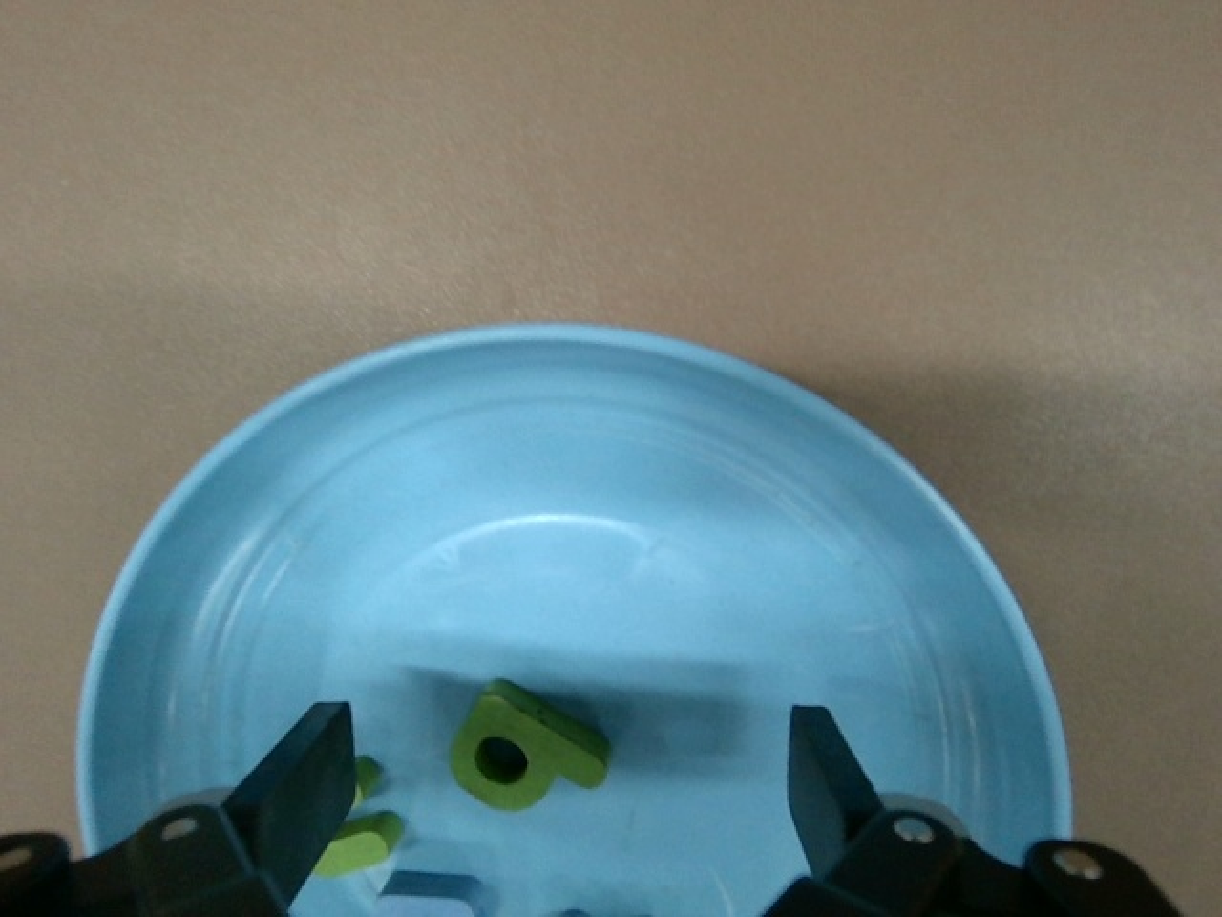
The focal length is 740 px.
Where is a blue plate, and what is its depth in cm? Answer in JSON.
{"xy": [621, 524], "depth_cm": 16.0}
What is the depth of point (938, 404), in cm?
15.7
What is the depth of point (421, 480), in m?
0.160
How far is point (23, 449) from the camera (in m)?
0.173
